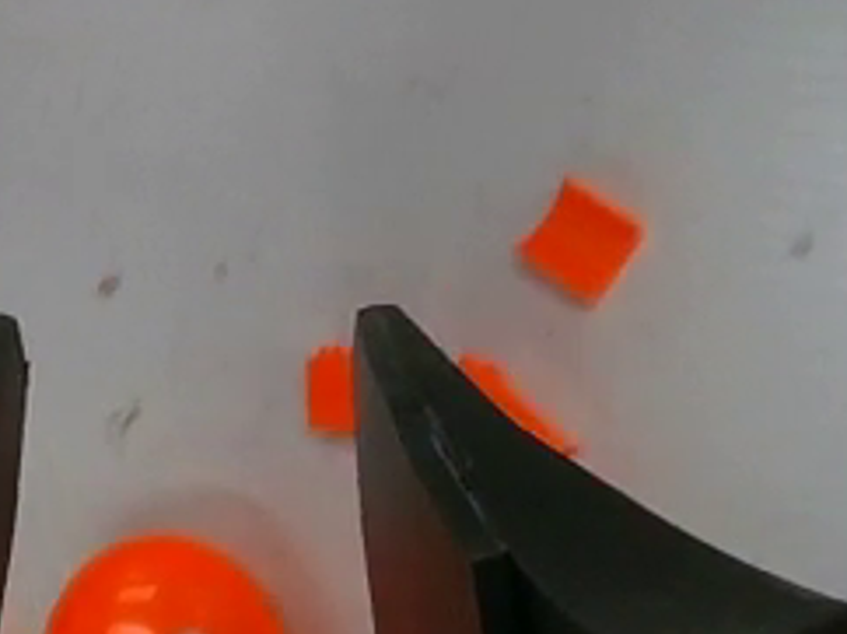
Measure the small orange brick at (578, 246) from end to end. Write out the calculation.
Actual span ≈ 1.7 cm
Endpoints: (553, 285), (607, 204)
Span in pixels = √((607 − 553)² + (285 − 204)²) = 97 px
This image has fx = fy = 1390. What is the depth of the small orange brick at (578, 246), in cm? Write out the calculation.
Depth = focal length × actual span / span in pixels = 1390 × 1.7 / 97 = 24.4 cm
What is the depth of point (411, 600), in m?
0.095
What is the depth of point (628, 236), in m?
0.235
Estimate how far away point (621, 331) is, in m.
0.237
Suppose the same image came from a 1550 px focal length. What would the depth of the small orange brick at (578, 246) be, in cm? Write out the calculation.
Depth = focal length × actual span / span in pixels = 1550 × 1.7 / 97 = 27.2 cm
